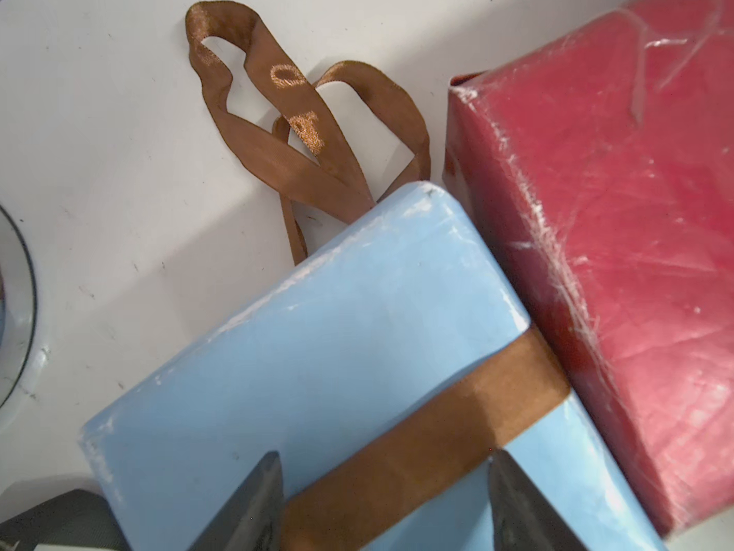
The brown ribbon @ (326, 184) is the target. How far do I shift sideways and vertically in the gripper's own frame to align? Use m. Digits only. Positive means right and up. -0.015, 0.039
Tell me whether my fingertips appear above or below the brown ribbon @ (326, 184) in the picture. below
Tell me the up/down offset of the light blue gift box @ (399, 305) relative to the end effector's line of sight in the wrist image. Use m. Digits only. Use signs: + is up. 0.032
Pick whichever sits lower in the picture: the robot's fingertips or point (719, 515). point (719, 515)
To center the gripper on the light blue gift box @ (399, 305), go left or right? right
